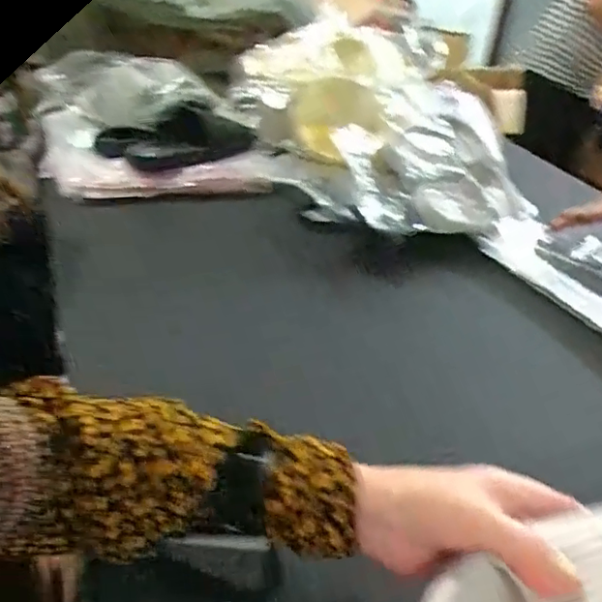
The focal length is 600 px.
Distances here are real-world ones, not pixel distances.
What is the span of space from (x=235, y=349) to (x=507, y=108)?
197.0cm

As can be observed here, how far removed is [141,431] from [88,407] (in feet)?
0.127

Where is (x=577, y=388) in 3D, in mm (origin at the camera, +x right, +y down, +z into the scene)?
(421, 134, 912)

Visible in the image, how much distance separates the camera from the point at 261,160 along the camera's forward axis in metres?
1.042

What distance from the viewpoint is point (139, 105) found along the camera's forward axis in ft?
3.345

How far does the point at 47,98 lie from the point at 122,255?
461mm

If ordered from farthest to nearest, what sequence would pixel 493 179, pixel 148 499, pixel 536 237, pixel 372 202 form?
pixel 493 179
pixel 536 237
pixel 372 202
pixel 148 499

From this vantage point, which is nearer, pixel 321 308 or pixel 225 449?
pixel 225 449

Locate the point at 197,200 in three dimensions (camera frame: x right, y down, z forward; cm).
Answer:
(-16.9, -16.4, 98.0)

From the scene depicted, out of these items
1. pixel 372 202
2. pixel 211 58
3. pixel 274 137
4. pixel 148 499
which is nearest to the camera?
pixel 148 499

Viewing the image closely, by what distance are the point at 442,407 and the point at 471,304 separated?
0.664ft

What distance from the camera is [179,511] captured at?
0.365m

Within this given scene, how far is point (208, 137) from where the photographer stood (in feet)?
3.558

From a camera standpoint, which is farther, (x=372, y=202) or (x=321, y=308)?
(x=321, y=308)

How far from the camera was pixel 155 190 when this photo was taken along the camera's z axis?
3.120 feet

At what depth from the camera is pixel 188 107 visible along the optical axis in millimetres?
1102

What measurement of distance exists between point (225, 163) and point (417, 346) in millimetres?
447

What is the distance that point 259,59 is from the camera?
1138 millimetres

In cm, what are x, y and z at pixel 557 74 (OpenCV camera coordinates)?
(100.0, -88.3, 232.7)

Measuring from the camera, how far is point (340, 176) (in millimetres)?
899

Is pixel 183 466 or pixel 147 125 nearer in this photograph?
pixel 183 466

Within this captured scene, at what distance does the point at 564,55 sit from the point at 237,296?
183.5 centimetres

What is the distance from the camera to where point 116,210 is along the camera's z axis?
954 millimetres
